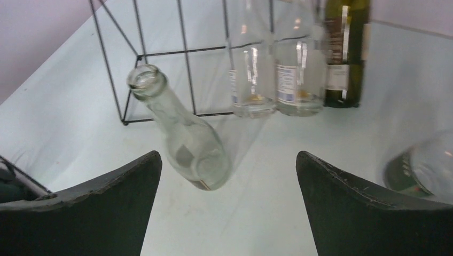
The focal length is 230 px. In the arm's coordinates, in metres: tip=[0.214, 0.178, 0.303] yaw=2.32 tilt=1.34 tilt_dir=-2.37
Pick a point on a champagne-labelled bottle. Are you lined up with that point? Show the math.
Champagne-labelled bottle: pixel (197, 157)
Going straight down, the gripper lands at: (251, 210)
Offset right in the picture ≈ -0.060 m
Offset up in the picture ≈ 0.050 m
Picture right, in the arm's axes = (cos(yaw), sin(yaw)) = (cos(2.32), sin(2.32)) = (-0.681, 0.732)
Picture up, in the arm's axes = (-sin(yaw), cos(yaw)) = (-0.732, -0.681)
Move = offset right × picture right + offset up × picture up = -0.060 × (-0.681, 0.732) + 0.050 × (-0.732, -0.681) = (0.004, -0.078) m
Target = tip + move = (0.214, 0.178) + (0.004, -0.078) = (0.218, 0.100) m
Length of the move = √(0.004² + (-0.078)²) = 0.078 m
Lined up (within 0.02 m)? 0.078 ≥ 0.02, so no
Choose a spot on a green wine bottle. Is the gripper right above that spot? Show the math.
Green wine bottle: pixel (346, 15)
Going straight down, the gripper lands at: (251, 210)
Offset right in the picture ≈ 0.181 m
Offset up in the picture ≈ 0.285 m
Picture right, in the arm's axes = (cos(yaw), sin(yaw)) = (cos(2.32), sin(2.32)) = (-0.681, 0.732)
Picture up, in the arm's axes = (-sin(yaw), cos(yaw)) = (-0.732, -0.681)
Move = offset right × picture right + offset up × picture up = 0.181 × (-0.681, 0.732) + 0.285 × (-0.732, -0.681) = (-0.332, -0.062) m
Target = tip + move = (0.214, 0.178) + (-0.332, -0.062) = (-0.118, 0.116) m
Length of the move = √((-0.332)² + (-0.062)²) = 0.338 m
Lined up (within 0.02 m)? 0.338 ≥ 0.02, so no
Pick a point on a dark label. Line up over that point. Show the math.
Dark label: pixel (401, 181)
Going straight down, the gripper lands at: (251, 210)
Offset right in the picture ≈ 0.224 m
Offset up in the picture ≈ 0.025 m
Picture right, in the arm's axes = (cos(yaw), sin(yaw)) = (cos(2.32), sin(2.32)) = (-0.681, 0.732)
Picture up, in the arm's axes = (-sin(yaw), cos(yaw)) = (-0.732, -0.681)
Move = offset right × picture right + offset up × picture up = 0.224 × (-0.681, 0.732) + 0.025 × (-0.732, -0.681) = (-0.171, 0.147) m
Target = tip + move = (0.214, 0.178) + (-0.171, 0.147) = (0.043, 0.325) m
Length of the move = √((-0.171)² + 0.147²) = 0.225 m
Lined up before moving (within 0.02 m)? 0.225 ≥ 0.02, so no
